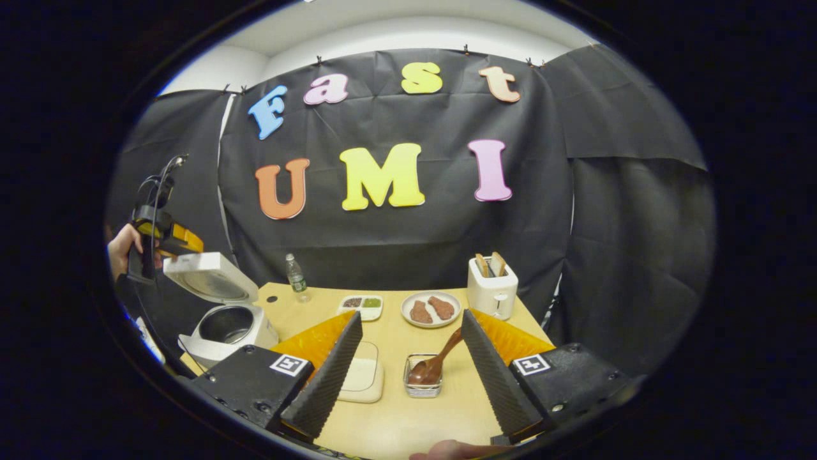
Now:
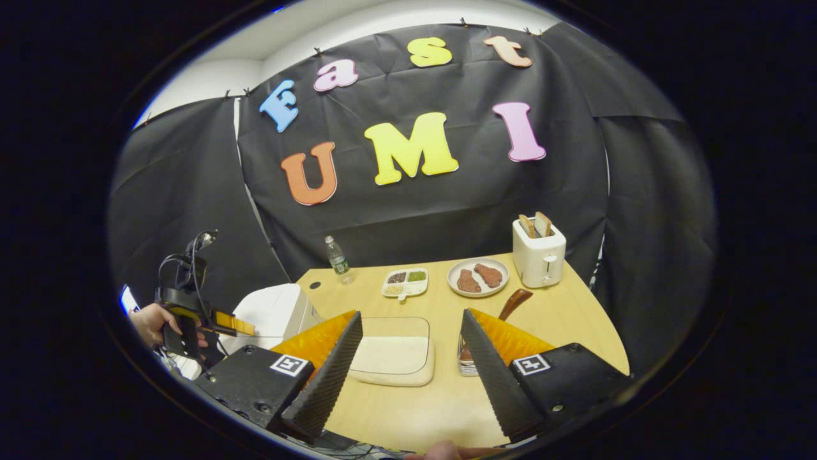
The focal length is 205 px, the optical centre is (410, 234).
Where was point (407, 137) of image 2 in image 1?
[380, 165]
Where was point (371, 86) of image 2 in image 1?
[356, 107]
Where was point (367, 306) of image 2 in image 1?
hidden
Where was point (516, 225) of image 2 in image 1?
[471, 263]
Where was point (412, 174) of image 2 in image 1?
[379, 203]
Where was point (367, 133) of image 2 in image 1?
[343, 155]
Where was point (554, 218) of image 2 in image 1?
[510, 258]
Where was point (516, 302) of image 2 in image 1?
[459, 339]
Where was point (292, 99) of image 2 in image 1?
[281, 107]
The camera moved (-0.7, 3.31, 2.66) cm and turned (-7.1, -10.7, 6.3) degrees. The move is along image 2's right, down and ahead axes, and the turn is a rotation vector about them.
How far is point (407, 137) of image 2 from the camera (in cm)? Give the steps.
Same point in image 1: (380, 165)
Lens distortion: too large to triangulate
Estimated depth ≈ 78.6 cm
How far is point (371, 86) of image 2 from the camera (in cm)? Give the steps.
Same point in image 1: (356, 107)
Lens distortion: too large to triangulate
Estimated depth ≈ 70.6 cm
